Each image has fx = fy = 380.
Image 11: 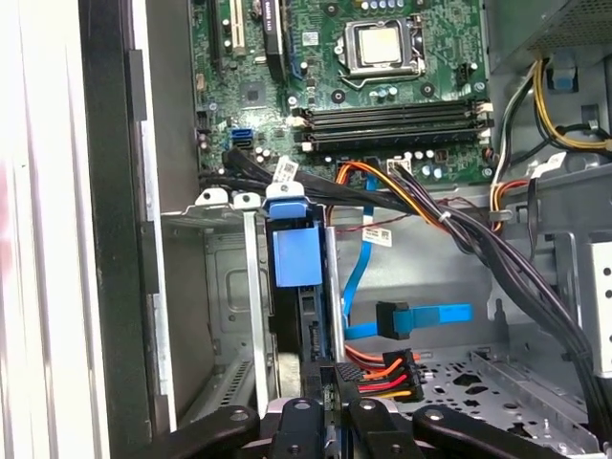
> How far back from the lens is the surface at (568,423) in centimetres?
19.6 cm
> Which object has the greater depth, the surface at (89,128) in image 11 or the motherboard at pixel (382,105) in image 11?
The motherboard at pixel (382,105) in image 11
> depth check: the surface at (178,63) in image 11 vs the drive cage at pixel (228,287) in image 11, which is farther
The drive cage at pixel (228,287) in image 11
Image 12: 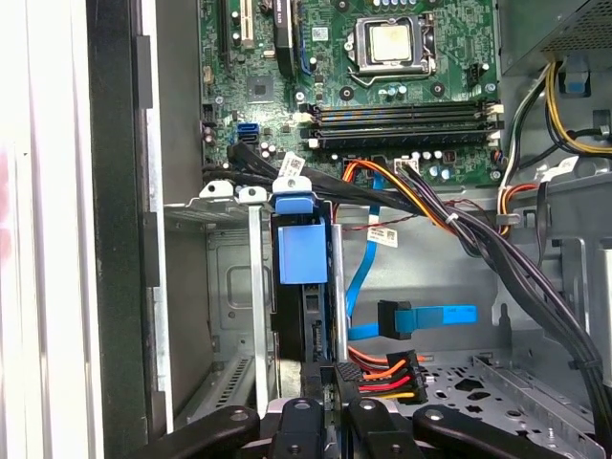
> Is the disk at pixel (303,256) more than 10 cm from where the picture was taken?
Yes
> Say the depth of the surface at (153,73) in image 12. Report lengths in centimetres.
16.3 cm
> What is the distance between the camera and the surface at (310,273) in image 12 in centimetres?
17.1 cm
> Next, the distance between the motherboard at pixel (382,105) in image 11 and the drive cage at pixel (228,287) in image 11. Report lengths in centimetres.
20.0 cm
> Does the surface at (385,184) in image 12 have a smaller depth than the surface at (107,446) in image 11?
No
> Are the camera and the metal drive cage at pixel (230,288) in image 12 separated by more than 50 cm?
No
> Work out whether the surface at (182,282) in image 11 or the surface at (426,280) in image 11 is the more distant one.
The surface at (426,280) in image 11
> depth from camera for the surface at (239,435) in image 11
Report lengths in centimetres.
9.6 cm
